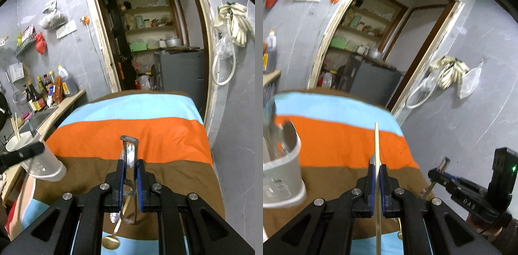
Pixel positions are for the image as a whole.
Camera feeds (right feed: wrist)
Pixel [456, 151] and the chopstick at [377, 141] differ in depth, and the closer of them is the chopstick at [377, 141].
For pixel [387, 52] versus pixel [353, 153], the deeper object is pixel [387, 52].
Between pixel [419, 155] and pixel [470, 146], the greater distance from the camera belongs to pixel [419, 155].
